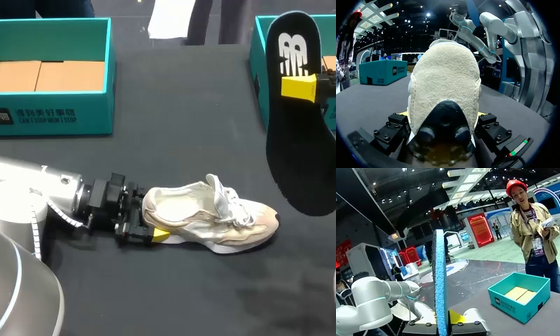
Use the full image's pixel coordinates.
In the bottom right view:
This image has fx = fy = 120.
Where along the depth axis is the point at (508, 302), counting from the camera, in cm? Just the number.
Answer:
60.7
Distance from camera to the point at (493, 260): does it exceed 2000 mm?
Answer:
yes
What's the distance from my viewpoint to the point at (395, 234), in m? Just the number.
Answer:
8.061
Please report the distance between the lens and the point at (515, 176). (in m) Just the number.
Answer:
6.886
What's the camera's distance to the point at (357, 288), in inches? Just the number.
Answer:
12.2
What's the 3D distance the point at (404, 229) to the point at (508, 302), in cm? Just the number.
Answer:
831.7
